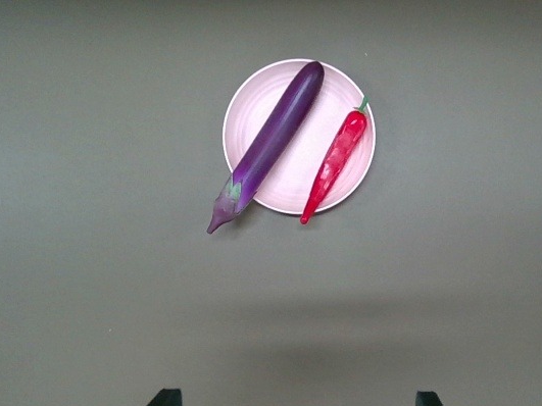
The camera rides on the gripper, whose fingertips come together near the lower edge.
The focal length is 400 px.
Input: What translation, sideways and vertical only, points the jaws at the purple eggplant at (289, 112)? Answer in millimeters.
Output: 35 left, 202 up
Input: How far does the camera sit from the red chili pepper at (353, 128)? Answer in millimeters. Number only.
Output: 502
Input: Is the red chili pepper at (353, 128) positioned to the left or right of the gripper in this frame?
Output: right
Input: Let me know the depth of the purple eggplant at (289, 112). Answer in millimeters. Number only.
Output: 488
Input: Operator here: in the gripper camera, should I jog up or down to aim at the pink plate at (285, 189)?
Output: up
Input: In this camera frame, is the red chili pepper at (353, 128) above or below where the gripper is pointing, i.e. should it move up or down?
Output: up
